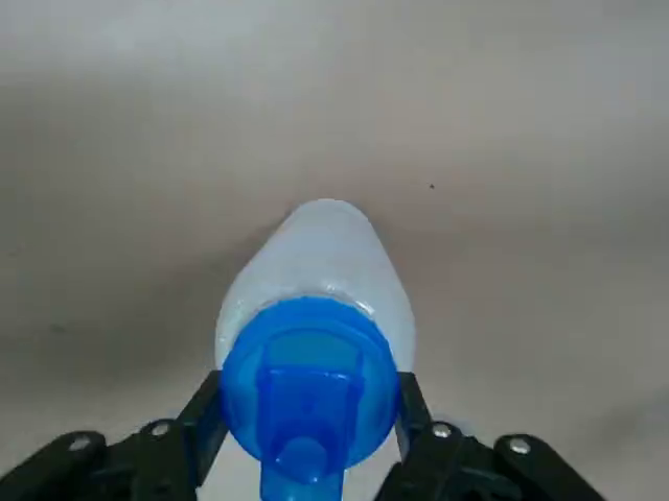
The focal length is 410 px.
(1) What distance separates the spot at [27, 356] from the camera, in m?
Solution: 0.412 m.
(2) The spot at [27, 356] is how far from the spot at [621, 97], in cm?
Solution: 61.1 cm or so.
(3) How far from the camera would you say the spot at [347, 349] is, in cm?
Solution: Roughly 13.3 cm from the viewpoint.
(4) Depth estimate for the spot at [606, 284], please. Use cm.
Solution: It's 38.7 cm away.
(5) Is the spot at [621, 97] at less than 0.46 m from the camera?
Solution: Yes.
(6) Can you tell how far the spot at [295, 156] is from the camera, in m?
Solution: The camera is 0.357 m from the spot at [295, 156].
